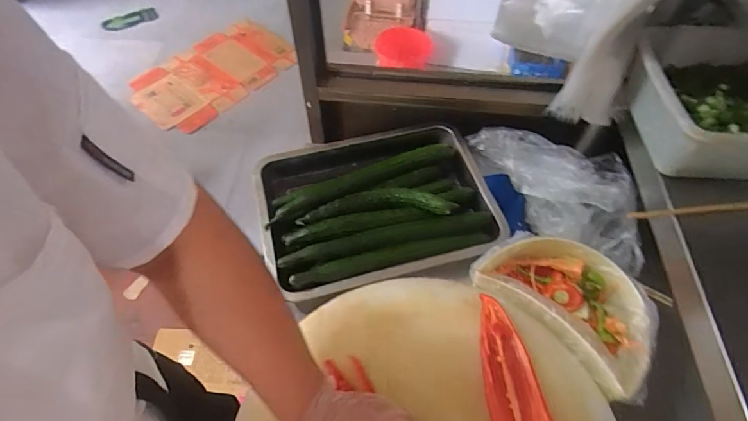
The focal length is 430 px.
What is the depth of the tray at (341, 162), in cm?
73.2
